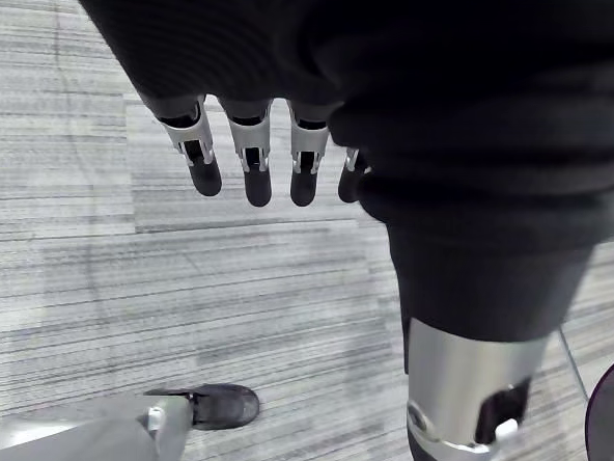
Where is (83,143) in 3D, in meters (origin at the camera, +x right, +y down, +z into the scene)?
(-0.436, -0.168, 0.631)

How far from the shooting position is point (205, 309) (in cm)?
57.7

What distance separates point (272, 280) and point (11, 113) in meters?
0.587

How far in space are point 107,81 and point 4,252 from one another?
0.399 meters

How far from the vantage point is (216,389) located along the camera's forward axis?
1.686 ft

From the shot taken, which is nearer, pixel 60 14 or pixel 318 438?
pixel 318 438

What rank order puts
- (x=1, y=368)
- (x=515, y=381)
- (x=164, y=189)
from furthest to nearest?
(x=164, y=189) > (x=1, y=368) > (x=515, y=381)

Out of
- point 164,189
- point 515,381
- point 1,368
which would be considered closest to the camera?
point 515,381

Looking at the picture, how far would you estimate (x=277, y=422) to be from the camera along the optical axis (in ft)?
1.772

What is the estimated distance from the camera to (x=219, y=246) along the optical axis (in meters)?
0.628

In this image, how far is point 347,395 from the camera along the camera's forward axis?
1.938 ft

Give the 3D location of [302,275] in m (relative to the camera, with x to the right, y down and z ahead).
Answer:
(-0.011, 0.097, 0.654)

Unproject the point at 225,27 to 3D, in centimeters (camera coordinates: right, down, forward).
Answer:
(-1.3, -3.3, 5.4)

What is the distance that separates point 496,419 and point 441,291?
0.032 m

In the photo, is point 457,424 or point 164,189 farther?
point 164,189

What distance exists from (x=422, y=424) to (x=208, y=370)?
1.795 ft

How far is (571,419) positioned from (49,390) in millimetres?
1104

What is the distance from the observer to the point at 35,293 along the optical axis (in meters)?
0.524

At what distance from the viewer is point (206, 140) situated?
15.2cm

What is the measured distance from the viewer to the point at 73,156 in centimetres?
61.7

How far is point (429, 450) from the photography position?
0.239 feet

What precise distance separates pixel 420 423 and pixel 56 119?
806 mm

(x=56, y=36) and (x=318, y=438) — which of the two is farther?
(x=56, y=36)
